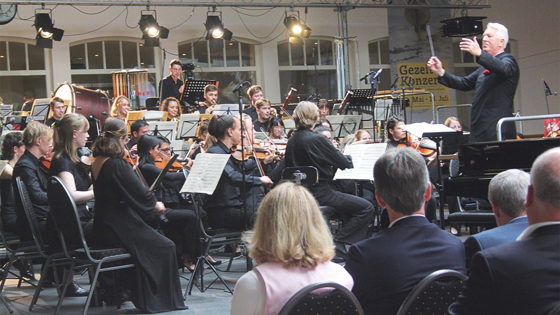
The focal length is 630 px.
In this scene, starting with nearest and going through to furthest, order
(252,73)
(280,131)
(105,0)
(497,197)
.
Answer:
(497,197)
(280,131)
(105,0)
(252,73)

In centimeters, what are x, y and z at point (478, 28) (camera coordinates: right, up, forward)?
(426, 277, 1352)

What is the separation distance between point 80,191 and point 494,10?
1353 cm

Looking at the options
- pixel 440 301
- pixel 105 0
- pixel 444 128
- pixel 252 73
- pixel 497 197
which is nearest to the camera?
pixel 440 301

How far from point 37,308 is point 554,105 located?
14138 mm

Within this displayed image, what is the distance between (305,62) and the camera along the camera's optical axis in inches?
602

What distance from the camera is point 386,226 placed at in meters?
5.01

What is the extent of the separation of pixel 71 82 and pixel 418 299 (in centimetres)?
1272

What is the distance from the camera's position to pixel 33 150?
514 cm

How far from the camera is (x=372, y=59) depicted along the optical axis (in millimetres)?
15742

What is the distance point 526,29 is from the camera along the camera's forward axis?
15750 millimetres

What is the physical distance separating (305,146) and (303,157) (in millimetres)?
104

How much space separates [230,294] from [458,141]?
289cm

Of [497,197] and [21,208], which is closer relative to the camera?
[497,197]

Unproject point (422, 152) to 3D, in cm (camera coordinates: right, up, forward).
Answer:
(165, 6, 729)

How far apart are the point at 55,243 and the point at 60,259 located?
14 cm

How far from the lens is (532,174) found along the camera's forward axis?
1743 millimetres

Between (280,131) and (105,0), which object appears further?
(105,0)

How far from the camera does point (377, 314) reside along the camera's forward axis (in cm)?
207

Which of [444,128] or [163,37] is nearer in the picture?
[444,128]

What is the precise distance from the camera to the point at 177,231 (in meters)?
5.75

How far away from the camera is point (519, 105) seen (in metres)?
16.1

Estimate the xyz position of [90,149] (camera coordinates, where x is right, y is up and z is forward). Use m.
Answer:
(-1.98, 0.08, 6.55)
